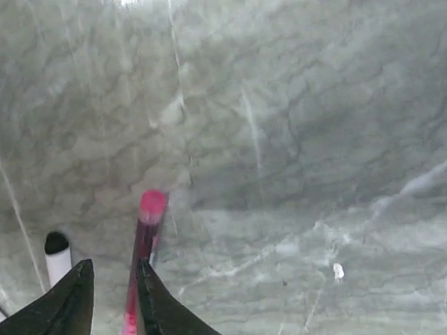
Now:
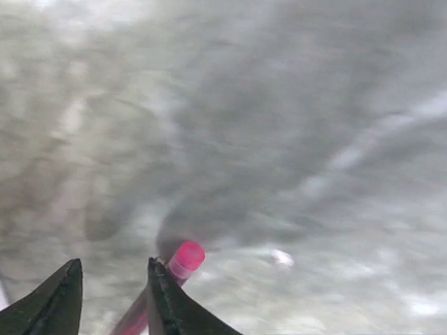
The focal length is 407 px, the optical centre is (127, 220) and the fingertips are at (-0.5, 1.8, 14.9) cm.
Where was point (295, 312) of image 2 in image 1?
[340, 328]
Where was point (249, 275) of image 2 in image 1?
[303, 283]
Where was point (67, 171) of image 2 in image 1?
[156, 159]
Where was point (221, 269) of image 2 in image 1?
[278, 273]
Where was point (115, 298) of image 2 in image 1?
[172, 285]
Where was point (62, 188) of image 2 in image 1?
[147, 173]
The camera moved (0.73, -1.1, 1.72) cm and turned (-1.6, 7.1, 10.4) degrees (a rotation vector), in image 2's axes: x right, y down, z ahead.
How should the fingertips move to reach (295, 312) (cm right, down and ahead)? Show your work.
Match in image 1: (340, 328)
Lens distortion: small
Without the rotation = (340, 328) rotated by (1.6, -7.1, -10.4) degrees = (292, 277)
Shift in y = 277 − 312 = -35 px
Pixels from centre = 277 − 220 = 57 px
Depth = (focal length × move down − pixels from centre × move ahead) / shift = (407 × (-1.1) − 57 × 1.72) / (-35) = (-447.7 − 98.04) / (-35) = -545.74 / (-35) = 15.6 cm
Right of the camera = (x − centre x) × depth / focal length = (295 − 127) × 15.6 / 407 = 6.4 cm
Down from the camera = (y − centre y) × depth / focal length = (312 − 220) × 15.6 / 407 = 3.5 cm
Offset = (right, down, depth) − fingertips = (6.4, 3.5, 15.6) − (-0.5, 1.8, 14.9) = (6.9, 1.7, 0.7) cm
Between the fingers? no
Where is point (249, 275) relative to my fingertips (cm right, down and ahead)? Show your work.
Match in image 1: (303, 283)
Lens distortion: small
Without the rotation = (303, 283) rotated by (1.6, -7.1, -10.4) degrees = (253, 242)
Shift in y = 242 − 275 = -33 px
Pixels from centre = 242 − 220 = 22 px
Depth = (focal length × move down − pixels from centre × move ahead) / shift = (407 × (-1.1) − 22 × 1.72) / (-33) = (-447.7 − 37.84) / (-33) = -485.54 / (-33) = 14.7 cm
Right of the camera = (x − centre x) × depth / focal length = (249 − 127) × 14.7 / 407 = 4.4 cm
Down from the camera = (y − centre y) × depth / focal length = (275 − 220) × 14.7 / 407 = 2.0 cm
Offset = (right, down, depth) − fingertips = (4.4, 2.0, 14.7) − (-0.5, 1.8, 14.9) = (4.9, 0.2, -0.2) cm
Between the fingers? maybe
